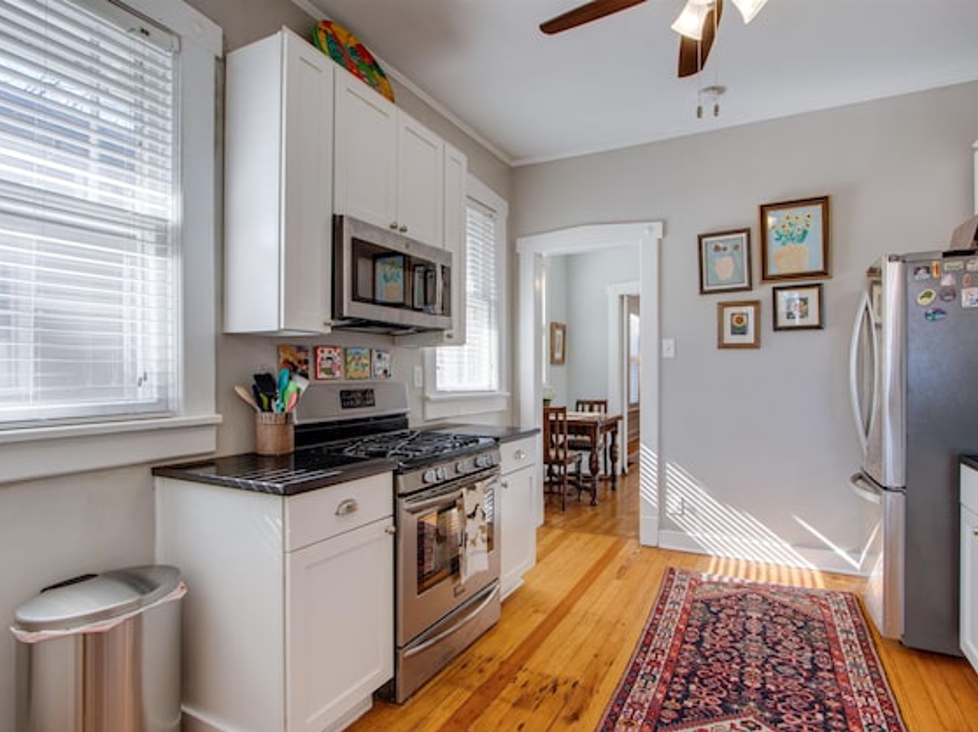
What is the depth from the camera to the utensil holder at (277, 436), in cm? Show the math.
Edges: (273, 412), (273, 455)
Real size across the view ~ 16.4 cm
Size in pixels = 455 - 412 = 43 px
Focal length ~ 530 px
Distance = focal length * real size / size in pixels = 530 * 16.4 / 43 = 202.1 cm
